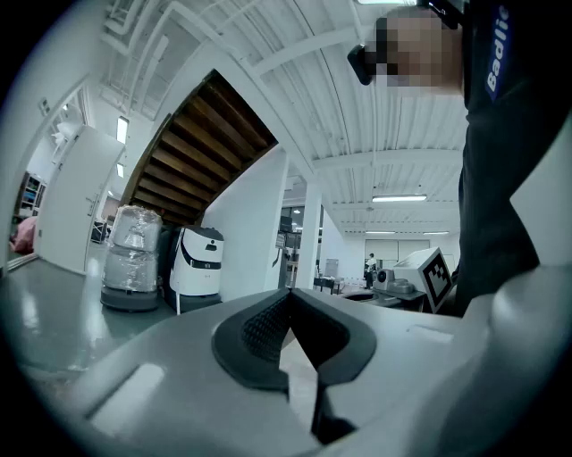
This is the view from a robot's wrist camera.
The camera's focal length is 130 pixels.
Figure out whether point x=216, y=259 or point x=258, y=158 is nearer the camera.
point x=216, y=259
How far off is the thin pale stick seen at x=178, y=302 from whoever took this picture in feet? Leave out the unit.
2.2
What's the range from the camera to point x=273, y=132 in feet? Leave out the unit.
5.0
